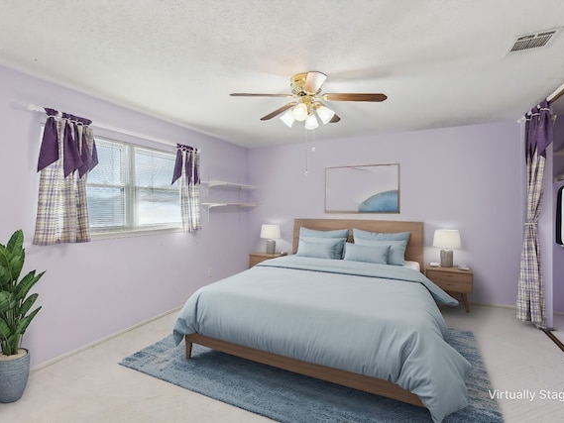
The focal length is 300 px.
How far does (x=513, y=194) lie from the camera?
3.67m

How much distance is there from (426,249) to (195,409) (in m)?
3.41

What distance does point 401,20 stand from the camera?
5.57ft

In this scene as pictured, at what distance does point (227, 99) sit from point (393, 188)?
2614 millimetres

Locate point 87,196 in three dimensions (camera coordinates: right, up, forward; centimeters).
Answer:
(-185, 14, 286)

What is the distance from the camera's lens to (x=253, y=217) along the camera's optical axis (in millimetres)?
5265

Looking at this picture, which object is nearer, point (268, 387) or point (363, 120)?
point (268, 387)

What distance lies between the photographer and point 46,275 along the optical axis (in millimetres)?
2494

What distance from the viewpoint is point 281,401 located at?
2021 millimetres

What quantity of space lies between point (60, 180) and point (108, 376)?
5.41ft

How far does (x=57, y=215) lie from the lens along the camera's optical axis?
2517mm

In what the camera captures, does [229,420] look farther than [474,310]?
No

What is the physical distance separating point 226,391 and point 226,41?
94.2 inches

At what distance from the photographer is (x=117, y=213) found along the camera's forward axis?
318cm

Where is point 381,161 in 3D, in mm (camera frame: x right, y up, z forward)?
(1448, 722, 4340)

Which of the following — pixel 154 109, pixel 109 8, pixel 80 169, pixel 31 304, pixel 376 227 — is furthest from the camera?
pixel 376 227

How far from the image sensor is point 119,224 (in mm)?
3207

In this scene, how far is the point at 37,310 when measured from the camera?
82.8 inches

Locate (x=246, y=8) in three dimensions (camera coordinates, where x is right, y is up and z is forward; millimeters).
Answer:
(-191, 1096, 1611)

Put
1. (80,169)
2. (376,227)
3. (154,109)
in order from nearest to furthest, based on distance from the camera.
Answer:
(80,169) → (154,109) → (376,227)

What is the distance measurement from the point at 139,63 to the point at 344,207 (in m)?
3.24

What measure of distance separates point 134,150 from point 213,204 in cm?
121

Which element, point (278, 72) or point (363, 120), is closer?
point (278, 72)
